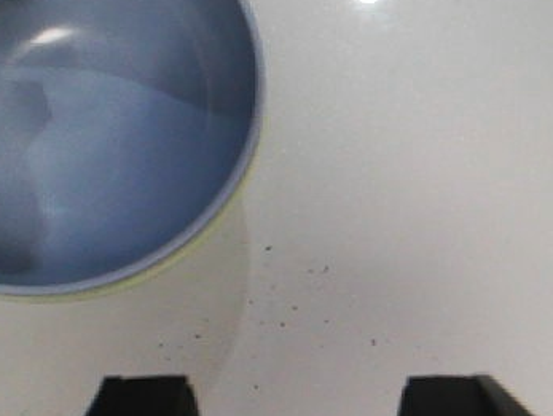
Prompt: what's the real distance the spot at pixel <467, 90> to the blue bowl seen at <39, 85>
No need to be exact. Answer in a sentence.
Response: As the crow flies, the spot at pixel <467, 90> to the blue bowl seen at <39, 85> is 17 cm.

Prompt: Estimate the real-world distance between the spot at pixel <389, 364> and the spot at pixel <149, 15>. No need to be exact. Answer in a sentence.
Response: The distance of the spot at pixel <389, 364> from the spot at pixel <149, 15> is about 16 cm.

Prompt: From the camera, how far is the blue bowl seen at <39, 85>? No need to be exact. Answer in a sentence.
Response: Measured from the camera, the blue bowl seen at <39, 85> is 30 cm away.

Prompt: From the camera, how far is the spot at pixel <549, 141>? No need to be exact. Use a full sentence.
Response: The camera's distance to the spot at pixel <549, 141> comes out to 32 cm.

Prompt: distance from camera to the spot at pixel <254, 356>? No need to be exact. Answer in a sentence.
Response: In this image, the depth of the spot at pixel <254, 356> is roughly 29 cm.

